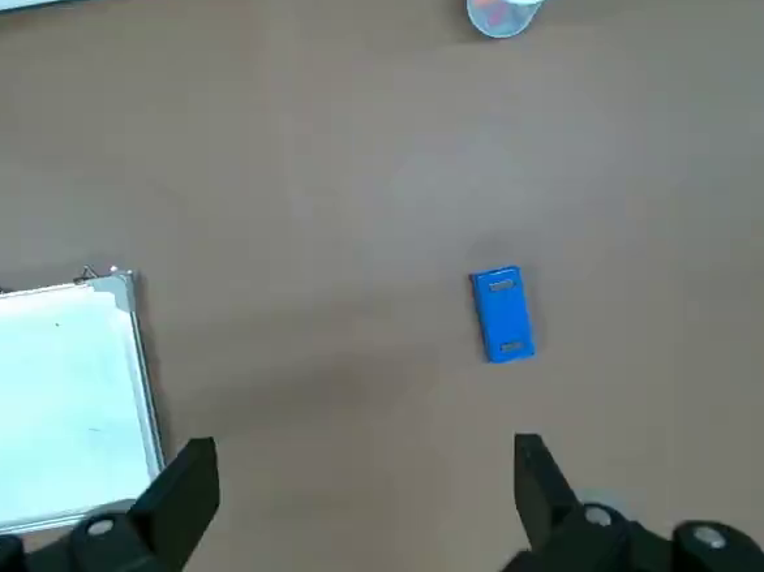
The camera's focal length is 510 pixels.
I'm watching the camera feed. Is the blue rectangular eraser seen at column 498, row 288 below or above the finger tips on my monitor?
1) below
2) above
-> 2) above
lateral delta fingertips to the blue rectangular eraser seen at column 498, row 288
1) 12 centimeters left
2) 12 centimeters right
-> 2) 12 centimeters right
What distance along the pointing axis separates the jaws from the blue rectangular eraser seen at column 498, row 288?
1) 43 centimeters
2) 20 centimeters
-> 1) 43 centimeters
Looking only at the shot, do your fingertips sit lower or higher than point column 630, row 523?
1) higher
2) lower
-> 1) higher
